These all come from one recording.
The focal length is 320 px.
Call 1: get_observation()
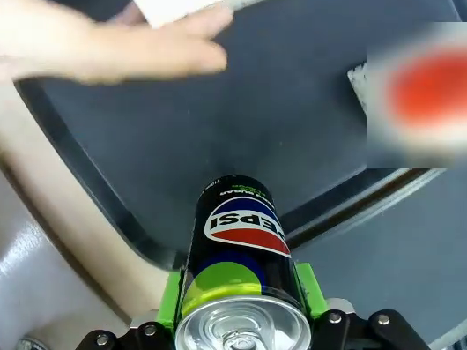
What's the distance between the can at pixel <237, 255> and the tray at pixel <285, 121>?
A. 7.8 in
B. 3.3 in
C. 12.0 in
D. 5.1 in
D
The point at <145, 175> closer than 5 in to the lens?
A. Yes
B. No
B
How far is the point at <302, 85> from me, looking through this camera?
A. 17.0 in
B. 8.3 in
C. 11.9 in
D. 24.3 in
B
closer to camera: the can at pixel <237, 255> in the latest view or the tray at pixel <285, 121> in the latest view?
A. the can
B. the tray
A
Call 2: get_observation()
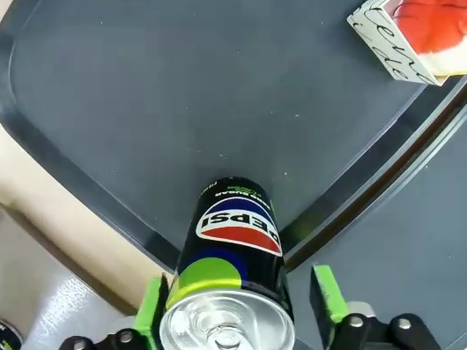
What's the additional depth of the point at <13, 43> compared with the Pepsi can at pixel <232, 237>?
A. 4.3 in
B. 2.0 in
B
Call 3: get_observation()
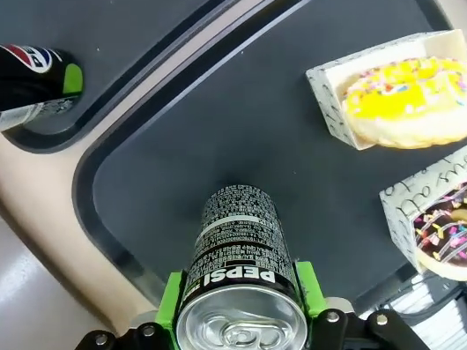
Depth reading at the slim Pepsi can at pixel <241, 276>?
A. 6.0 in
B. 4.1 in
B
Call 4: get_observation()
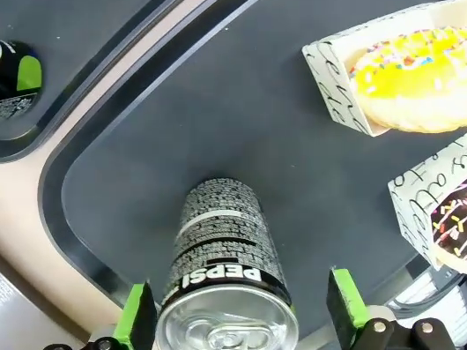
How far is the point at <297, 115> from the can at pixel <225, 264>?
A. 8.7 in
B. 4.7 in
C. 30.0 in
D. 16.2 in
B
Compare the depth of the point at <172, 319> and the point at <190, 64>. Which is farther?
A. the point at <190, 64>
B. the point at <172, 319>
A
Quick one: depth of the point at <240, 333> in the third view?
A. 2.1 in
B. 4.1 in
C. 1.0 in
B
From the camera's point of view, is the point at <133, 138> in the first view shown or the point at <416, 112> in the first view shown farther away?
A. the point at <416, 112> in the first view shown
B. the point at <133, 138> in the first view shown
B
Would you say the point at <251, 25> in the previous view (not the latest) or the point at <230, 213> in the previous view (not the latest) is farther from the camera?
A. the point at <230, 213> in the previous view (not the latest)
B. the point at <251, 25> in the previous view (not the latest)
B
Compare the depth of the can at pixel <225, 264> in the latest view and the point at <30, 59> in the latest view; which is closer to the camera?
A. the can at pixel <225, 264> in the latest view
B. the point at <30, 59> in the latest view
A
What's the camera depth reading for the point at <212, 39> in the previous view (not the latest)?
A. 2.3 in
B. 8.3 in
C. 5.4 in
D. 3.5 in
B
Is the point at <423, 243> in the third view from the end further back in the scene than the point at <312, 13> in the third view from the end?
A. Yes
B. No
A
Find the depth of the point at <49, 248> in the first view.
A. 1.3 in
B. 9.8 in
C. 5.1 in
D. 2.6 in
B
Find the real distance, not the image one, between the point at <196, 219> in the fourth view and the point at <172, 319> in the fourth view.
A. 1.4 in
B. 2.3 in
B
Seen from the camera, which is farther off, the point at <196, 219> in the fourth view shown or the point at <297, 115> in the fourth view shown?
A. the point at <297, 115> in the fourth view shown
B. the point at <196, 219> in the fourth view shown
A
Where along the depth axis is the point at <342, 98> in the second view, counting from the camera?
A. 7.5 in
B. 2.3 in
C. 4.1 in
A
